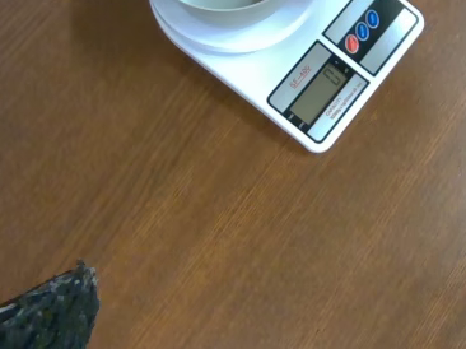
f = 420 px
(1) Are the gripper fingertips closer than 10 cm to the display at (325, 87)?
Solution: nope
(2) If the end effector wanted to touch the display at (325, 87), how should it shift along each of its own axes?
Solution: right 2.3 cm, then down 2.8 cm, then forward 25.1 cm
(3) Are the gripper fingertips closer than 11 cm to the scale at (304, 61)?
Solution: nope
